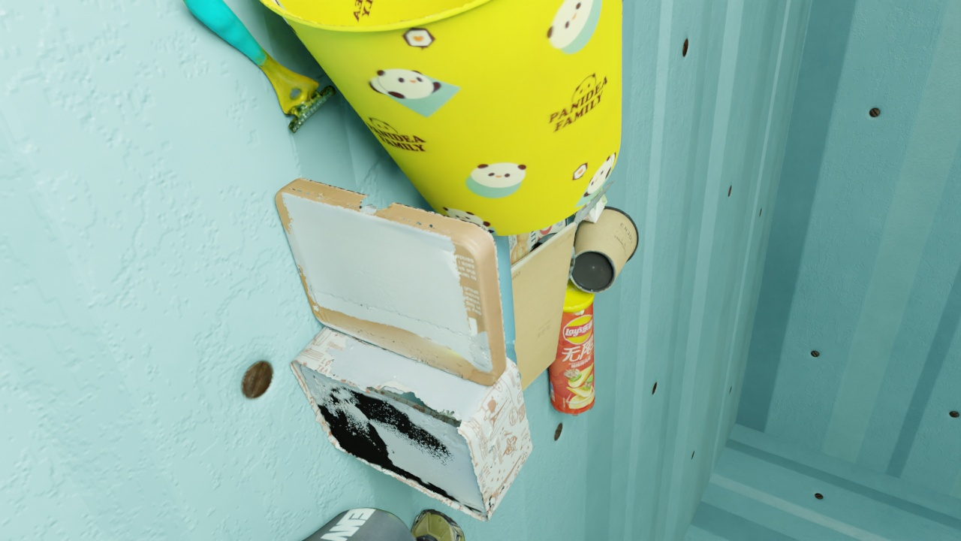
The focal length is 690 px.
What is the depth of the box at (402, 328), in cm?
52.8
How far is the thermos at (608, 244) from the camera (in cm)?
93.3
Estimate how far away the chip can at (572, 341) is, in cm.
99.4
